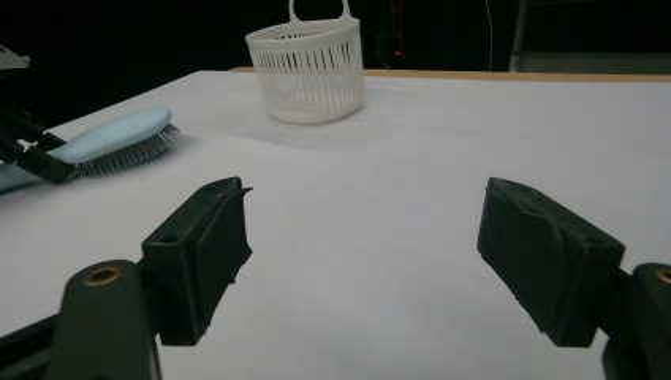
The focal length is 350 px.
1. Tell me how far it is between the spot at pixel 629,315 and the spot at pixel 529,271. In centimeters, please. Round it. Digits only.
2
2. What's nearer the camera in this picture, the spot at pixel 447,241 or the spot at pixel 133,279?
spot at pixel 133,279
3. how far away is the spot at pixel 529,271 from the camera in this shot
In centimeters, please. Round it. Digits only.
8
4. Estimate depth: the spot at pixel 630,347. In centimeters, please. Round it. Digits only.
6
